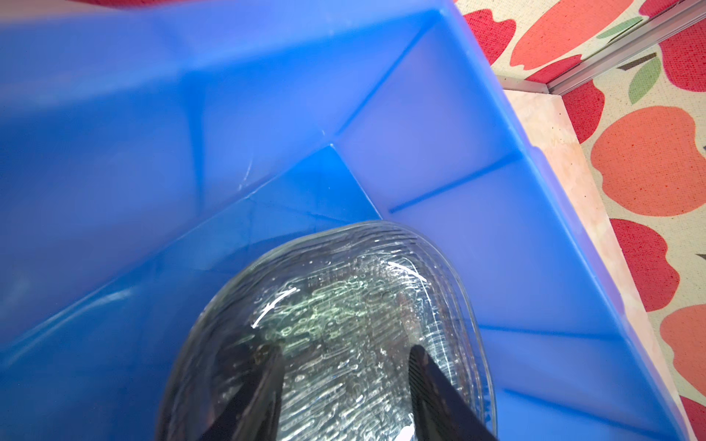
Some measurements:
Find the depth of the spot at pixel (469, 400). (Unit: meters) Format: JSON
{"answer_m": 0.135}

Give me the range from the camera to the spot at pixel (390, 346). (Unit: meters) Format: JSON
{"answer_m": 0.119}

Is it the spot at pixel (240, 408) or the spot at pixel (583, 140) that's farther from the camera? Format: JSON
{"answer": "spot at pixel (583, 140)"}

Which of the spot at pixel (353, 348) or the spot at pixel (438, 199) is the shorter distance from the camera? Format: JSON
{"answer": "spot at pixel (353, 348)"}

